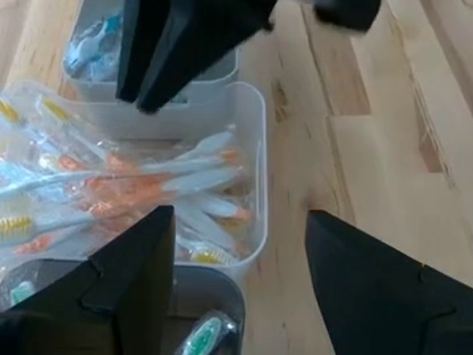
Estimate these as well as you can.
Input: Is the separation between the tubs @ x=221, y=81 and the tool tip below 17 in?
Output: Yes
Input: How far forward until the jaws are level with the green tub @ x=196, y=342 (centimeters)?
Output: 10.9 cm
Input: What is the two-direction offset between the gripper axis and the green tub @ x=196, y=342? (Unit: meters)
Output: Left by 0.016 m, down by 0.136 m
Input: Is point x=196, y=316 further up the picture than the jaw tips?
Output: No
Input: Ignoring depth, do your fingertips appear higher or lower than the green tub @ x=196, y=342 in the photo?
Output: Higher
